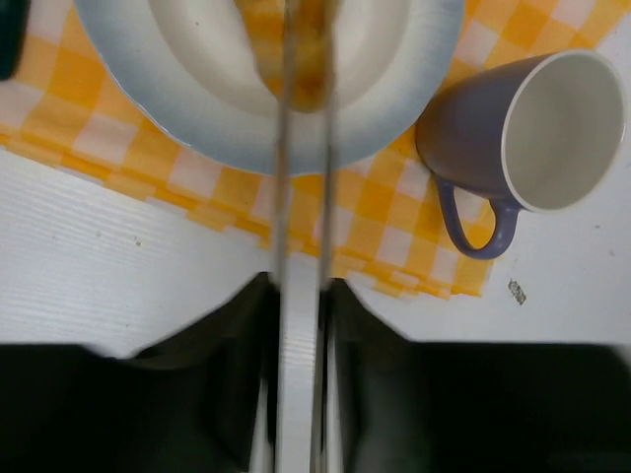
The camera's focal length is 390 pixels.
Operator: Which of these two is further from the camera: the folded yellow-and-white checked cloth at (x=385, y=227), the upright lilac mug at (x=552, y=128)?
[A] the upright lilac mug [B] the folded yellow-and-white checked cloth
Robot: B
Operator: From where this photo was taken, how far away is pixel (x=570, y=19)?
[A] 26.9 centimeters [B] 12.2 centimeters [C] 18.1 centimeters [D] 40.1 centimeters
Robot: A
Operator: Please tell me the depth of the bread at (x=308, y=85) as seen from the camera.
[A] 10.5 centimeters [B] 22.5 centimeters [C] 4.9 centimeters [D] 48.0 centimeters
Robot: B
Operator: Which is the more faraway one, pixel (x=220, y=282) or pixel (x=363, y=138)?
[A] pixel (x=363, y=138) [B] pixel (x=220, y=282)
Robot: B
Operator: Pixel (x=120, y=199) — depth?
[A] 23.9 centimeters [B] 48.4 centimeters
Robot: A
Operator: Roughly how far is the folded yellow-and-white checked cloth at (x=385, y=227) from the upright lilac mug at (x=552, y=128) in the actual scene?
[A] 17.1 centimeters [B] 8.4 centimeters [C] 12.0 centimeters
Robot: C
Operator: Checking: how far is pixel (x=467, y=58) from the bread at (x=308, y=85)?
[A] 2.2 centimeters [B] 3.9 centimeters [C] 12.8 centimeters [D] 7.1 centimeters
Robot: C
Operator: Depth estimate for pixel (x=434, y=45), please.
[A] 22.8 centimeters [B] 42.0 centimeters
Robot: A
